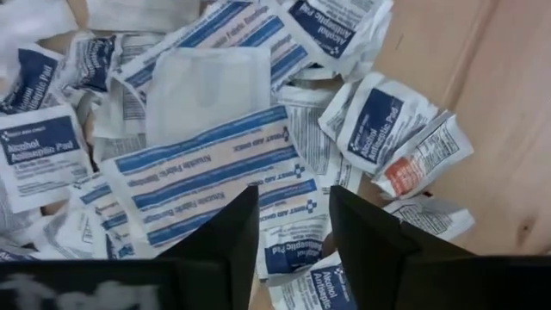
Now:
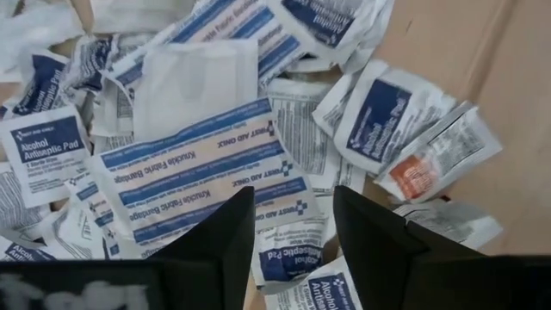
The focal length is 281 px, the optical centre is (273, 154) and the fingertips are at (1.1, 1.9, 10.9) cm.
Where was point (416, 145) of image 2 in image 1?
[406, 148]
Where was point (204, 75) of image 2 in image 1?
[219, 81]
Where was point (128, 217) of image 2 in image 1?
[142, 220]
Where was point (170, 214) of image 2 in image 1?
[185, 216]
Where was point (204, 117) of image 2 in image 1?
[221, 122]
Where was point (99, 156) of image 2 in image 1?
[113, 160]
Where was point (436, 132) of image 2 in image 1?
[423, 136]
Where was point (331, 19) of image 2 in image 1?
[334, 30]
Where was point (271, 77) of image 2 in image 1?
[281, 84]
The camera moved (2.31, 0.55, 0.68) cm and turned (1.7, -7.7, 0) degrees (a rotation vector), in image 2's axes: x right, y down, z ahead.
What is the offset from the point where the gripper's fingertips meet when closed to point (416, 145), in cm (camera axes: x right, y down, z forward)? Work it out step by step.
Same point in image 1: (406, 148)
Lens distortion: small
Without the rotation = (406, 148) rotated by (-1.7, 7.7, 0) degrees = (456, 156)
Parallax in x = 456 - 416 = 40 px
Pixels from centre = 456 - 273 = 183 px
Depth = (focal length * move right - pixels from centre * move ahead) / parallax = (281 * 2.31 - 183 * 0.68) / 40 = (649.11 - 124.44) / 40 = 524.67 / 40 = 13.1 cm
Right of the camera = (x - centre x) * depth / focal length = (416 - 273) * 13.1 / 281 = 6.7 cm
Down from the camera = (y - centre y) * depth / focal length = (145 - 154) * 13.1 / 281 = -0.4 cm
Offset = (right, down, depth) - fingertips = (6.7, -0.4, 13.1) - (1.1, 1.9, 10.9) = (5.6, -2.3, 2.2) cm
Is that point where the fingertips would close? no
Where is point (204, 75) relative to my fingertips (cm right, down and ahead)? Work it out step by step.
Same point in image 1: (219, 81)
Lens distortion: small
Without the rotation = (219, 81) rotated by (-1.7, 7.7, 0) degrees = (258, 91)
Parallax in x = 258 - 204 = 54 px
Pixels from centre = 258 - 273 = -15 px
Depth = (focal length * move right - pixels from centre * move ahead) / parallax = (281 * 2.31 - (-15) * 0.68) / 54 = (649.11 - (-10.2)) / 54 = 659.31 / 54 = 12.2 cm
Right of the camera = (x - centre x) * depth / focal length = (204 - 273) * 12.2 / 281 = -3.0 cm
Down from the camera = (y - centre y) * depth / focal length = (75 - 154) * 12.2 / 281 = -3.4 cm
Offset = (right, down, depth) - fingertips = (-3.0, -3.4, 12.2) - (1.1, 1.9, 10.9) = (-4.1, -5.3, 1.3) cm
Is that point where the fingertips would close? no
